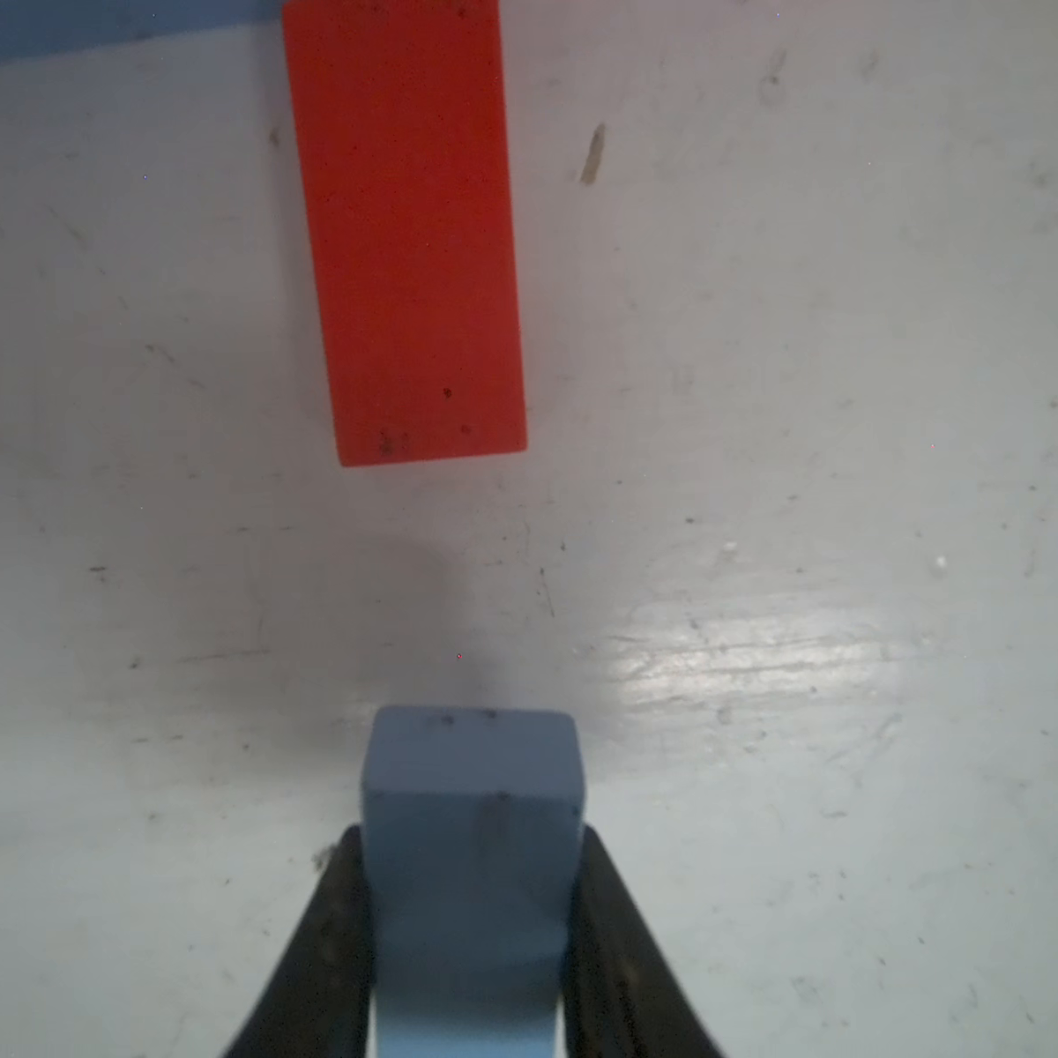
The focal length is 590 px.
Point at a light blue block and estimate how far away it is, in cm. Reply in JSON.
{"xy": [471, 765], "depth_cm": 7.7}
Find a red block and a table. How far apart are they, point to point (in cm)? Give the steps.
Red block: pixel (412, 239), depth ≈ 8.6 cm
Table: pixel (750, 660), depth ≈ 11.2 cm
Difference across the image ≈ 8.8 cm
Depth difference = 11.2 - 8.6 = 2.6 cm
Straight-line distance = √(difference across the image² + depth difference²) = √(8.8² + 2.6²) = 9.2 cm
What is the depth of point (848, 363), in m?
0.099
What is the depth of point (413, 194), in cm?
8.5
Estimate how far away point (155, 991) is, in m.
0.134
